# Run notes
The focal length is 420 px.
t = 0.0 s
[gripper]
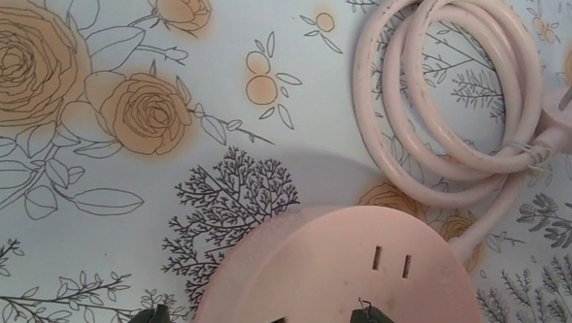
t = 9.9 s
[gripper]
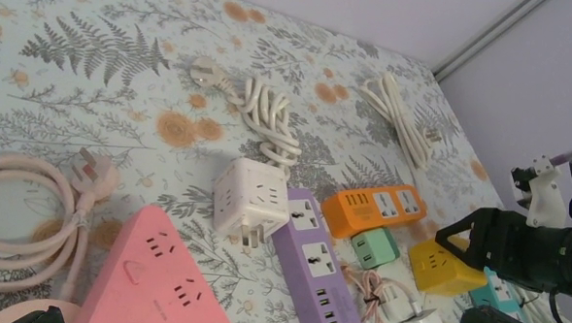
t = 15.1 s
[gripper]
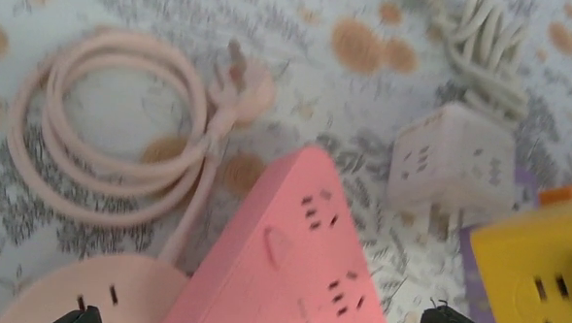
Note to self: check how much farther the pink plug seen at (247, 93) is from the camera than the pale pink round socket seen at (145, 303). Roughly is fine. The pink plug seen at (247, 93) is 63 millimetres farther back.
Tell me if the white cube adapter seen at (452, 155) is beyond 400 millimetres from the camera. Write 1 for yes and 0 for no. 0
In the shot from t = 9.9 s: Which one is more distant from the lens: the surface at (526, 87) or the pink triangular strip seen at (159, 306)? The surface at (526, 87) is deeper.
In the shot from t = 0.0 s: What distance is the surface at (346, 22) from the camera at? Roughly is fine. Depth: 178 millimetres.
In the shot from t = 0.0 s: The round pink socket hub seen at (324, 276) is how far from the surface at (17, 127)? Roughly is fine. Straight line: 99 millimetres.
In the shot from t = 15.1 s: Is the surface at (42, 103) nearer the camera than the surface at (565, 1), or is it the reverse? The surface at (42, 103) is in front.
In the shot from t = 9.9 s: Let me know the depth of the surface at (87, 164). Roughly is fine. 327 millimetres, roughly.
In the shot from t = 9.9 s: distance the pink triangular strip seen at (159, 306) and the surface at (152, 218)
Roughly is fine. Looks like 72 millimetres.
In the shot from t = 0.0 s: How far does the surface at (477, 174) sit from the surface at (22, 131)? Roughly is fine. I'd say 178 millimetres.
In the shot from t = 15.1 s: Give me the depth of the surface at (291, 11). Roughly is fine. It's 304 millimetres away.
